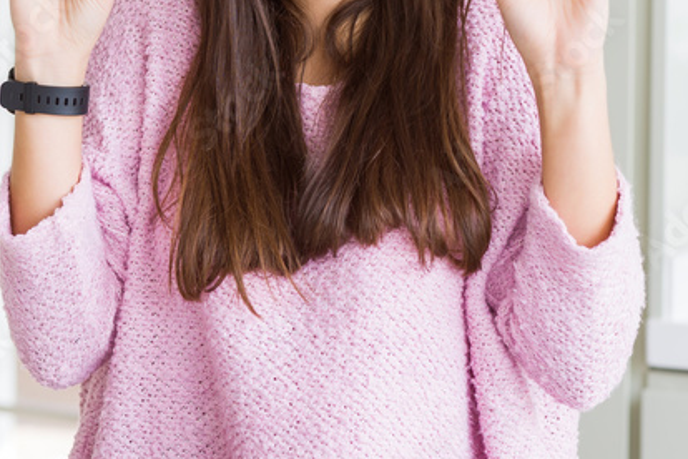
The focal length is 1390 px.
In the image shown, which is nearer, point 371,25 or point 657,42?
point 371,25

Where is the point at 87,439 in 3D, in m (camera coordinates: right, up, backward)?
(-0.22, -0.18, -1.22)

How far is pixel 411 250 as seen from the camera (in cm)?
112

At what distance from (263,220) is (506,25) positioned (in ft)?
0.81

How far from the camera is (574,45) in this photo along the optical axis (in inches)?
39.9

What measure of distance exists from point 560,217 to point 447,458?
0.72 ft

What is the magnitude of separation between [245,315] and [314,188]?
0.12m

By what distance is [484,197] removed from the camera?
43.7 inches

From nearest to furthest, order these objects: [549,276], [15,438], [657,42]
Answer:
[549,276] → [657,42] → [15,438]

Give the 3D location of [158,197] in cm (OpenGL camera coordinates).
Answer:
(-16, 3, -118)

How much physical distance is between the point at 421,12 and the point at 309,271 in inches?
9.2

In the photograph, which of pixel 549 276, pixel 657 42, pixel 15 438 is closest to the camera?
pixel 549 276

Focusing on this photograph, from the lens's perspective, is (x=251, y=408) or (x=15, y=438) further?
(x=15, y=438)

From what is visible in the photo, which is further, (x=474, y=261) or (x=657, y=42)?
(x=657, y=42)

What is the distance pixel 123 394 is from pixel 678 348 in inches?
30.4

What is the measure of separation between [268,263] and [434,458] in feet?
0.67

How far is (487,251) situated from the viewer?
1.12 meters

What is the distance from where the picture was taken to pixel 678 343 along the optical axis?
167 centimetres

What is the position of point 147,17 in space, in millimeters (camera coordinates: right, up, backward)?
(-176, 189, -1237)

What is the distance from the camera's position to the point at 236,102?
1.16m

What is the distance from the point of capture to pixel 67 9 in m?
1.09

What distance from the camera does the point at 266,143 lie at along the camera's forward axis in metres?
1.16

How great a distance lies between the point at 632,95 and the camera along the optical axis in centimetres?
166
